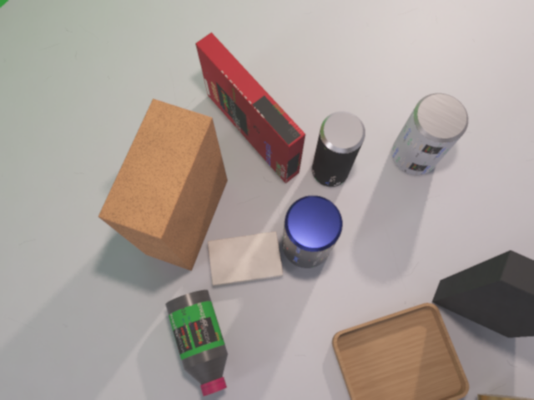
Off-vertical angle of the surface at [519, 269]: 90 degrees
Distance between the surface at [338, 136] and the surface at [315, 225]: 4.2 in
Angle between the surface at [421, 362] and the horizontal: 0 degrees
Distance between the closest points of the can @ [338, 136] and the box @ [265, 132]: 0.7 in
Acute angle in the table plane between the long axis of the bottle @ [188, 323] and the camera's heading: 18 degrees
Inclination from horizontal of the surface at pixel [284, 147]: 89 degrees
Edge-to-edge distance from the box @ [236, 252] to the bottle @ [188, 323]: 0.4 in
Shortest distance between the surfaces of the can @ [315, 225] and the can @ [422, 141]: 5.4 in
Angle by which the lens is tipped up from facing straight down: 17 degrees
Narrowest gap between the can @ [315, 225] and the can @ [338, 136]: 2.1 in
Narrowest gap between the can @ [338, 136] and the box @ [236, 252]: 3.7 in
